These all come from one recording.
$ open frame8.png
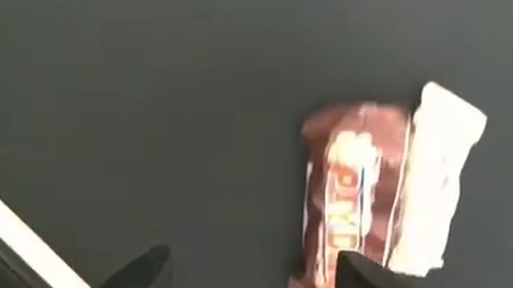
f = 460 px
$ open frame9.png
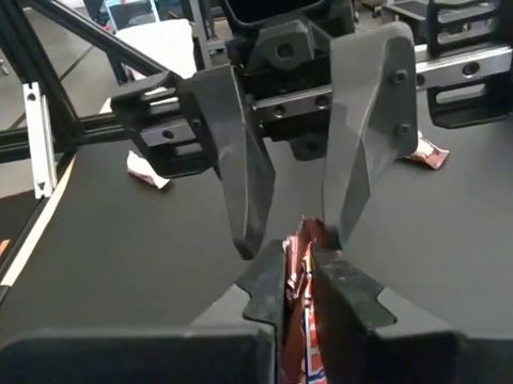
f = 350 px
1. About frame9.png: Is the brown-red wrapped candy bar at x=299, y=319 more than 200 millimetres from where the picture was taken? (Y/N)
N
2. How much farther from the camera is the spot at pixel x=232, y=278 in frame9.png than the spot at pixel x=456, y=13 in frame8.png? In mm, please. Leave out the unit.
127
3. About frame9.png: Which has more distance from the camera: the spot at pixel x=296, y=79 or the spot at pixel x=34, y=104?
spot at pixel x=34, y=104
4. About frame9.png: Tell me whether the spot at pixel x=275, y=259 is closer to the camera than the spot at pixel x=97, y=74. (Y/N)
Y
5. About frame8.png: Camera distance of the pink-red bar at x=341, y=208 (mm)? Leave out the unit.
182
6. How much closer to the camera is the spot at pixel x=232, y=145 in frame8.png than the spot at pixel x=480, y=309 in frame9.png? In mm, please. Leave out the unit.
43
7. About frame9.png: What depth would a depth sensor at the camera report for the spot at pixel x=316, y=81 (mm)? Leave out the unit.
161
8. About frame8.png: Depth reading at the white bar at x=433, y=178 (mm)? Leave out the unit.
177
